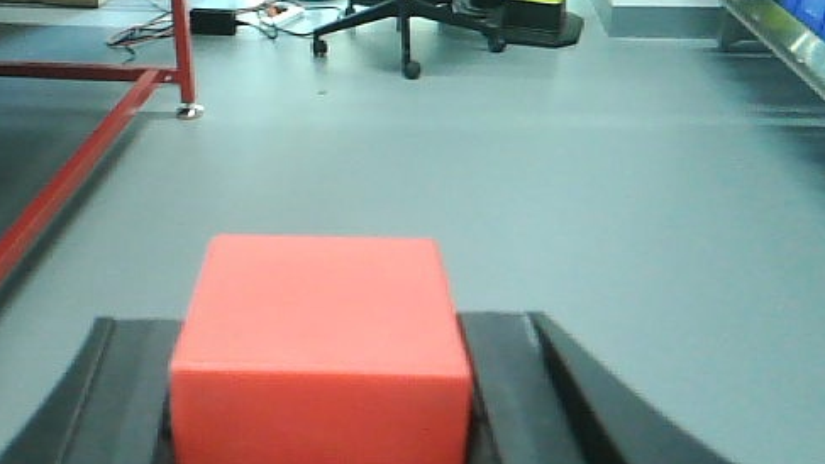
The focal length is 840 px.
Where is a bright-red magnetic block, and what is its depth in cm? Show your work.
Pixel: (322, 378)
Endpoints: (171, 406), (468, 406)
Size in pixels = 468 - 171 = 297 px
True size ≈ 3.1 cm
Depth = focal length × true size / size in pixels = 840 × 3.1 / 297 = 8.8 cm
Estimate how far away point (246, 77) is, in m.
2.762
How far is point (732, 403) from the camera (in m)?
1.384
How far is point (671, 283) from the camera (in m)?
1.673
